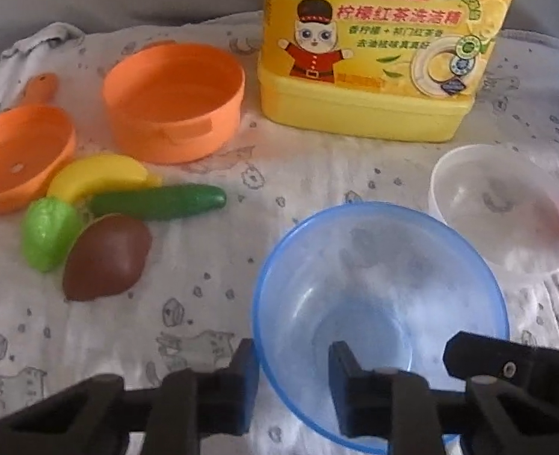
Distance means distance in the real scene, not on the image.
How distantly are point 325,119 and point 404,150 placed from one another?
58 mm

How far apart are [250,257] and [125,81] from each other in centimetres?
15.4

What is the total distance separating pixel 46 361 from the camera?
0.19 metres

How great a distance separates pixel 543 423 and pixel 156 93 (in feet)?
0.97

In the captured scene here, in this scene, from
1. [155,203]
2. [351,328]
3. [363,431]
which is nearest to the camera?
[363,431]

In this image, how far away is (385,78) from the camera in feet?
0.85

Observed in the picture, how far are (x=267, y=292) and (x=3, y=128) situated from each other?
0.24m

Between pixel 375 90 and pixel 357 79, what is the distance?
0.01 m

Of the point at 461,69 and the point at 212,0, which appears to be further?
the point at 212,0

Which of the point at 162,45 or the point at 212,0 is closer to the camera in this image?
the point at 162,45

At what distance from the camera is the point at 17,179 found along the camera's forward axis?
0.25m

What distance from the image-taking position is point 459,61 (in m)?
0.25

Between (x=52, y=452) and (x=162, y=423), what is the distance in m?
0.02

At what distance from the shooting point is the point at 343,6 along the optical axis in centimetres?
22.6

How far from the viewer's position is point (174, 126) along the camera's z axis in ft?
0.79

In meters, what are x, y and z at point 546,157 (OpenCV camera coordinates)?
(0.205, -0.056, 0.298)

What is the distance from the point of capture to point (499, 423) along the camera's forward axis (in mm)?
72

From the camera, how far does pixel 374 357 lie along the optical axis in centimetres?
20.4

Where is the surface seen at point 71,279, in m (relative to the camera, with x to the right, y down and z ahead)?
(-0.105, 0.025, 0.208)

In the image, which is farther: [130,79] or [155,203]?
[130,79]

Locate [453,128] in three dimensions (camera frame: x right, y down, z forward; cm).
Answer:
(12.3, -7.1, 29.5)

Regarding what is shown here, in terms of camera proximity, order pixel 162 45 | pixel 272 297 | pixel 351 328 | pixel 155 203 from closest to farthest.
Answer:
pixel 272 297 → pixel 351 328 → pixel 155 203 → pixel 162 45

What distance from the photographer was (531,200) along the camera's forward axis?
0.25 metres
